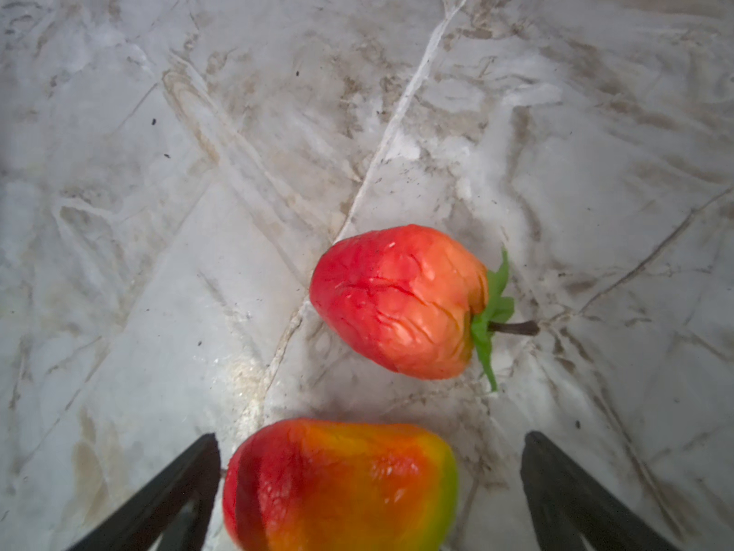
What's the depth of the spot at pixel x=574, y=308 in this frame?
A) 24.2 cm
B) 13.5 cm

B)

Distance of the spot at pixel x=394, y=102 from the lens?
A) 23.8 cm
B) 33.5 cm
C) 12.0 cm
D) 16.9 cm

D)

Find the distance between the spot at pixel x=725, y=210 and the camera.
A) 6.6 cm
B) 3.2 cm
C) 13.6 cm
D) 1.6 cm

C)

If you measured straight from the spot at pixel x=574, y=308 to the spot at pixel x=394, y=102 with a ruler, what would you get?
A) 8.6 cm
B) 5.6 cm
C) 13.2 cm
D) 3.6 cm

C)

